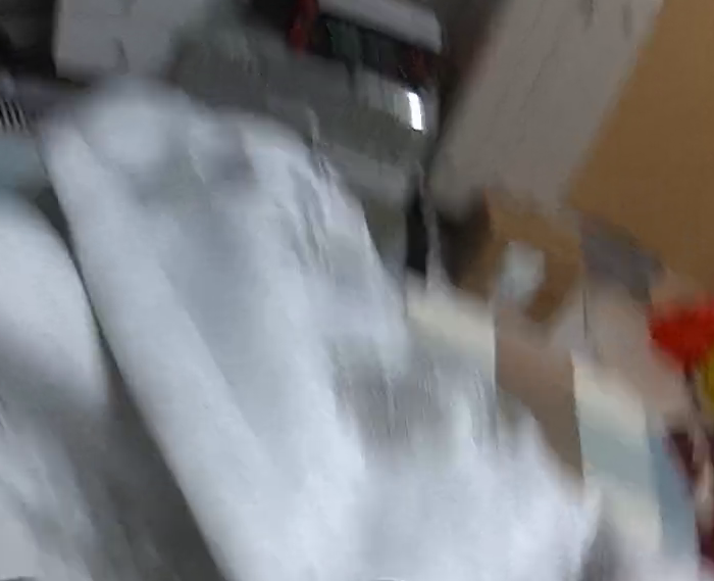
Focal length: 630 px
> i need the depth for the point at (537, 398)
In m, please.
~0.367 metres
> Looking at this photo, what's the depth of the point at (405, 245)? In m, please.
~1.269 metres
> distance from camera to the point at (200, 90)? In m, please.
~1.013 metres
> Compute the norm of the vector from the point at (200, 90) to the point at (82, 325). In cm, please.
~90.6 centimetres
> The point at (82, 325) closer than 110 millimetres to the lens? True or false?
false
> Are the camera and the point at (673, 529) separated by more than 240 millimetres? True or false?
true
